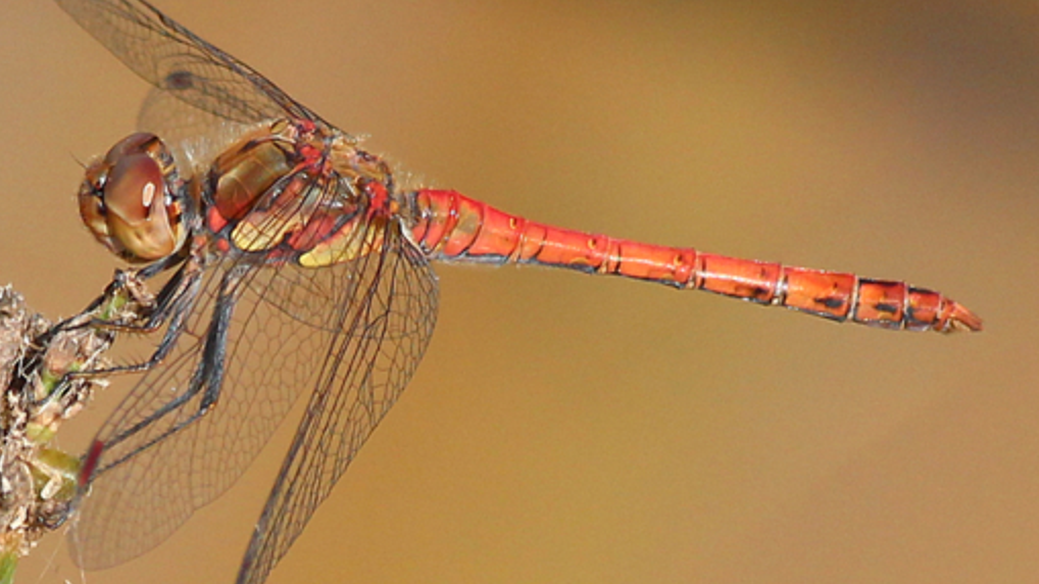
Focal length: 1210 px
Tell me the distance from the camera to the dragonfly at (301, 284). Roughly is fine.
Answer: ~0.05 m
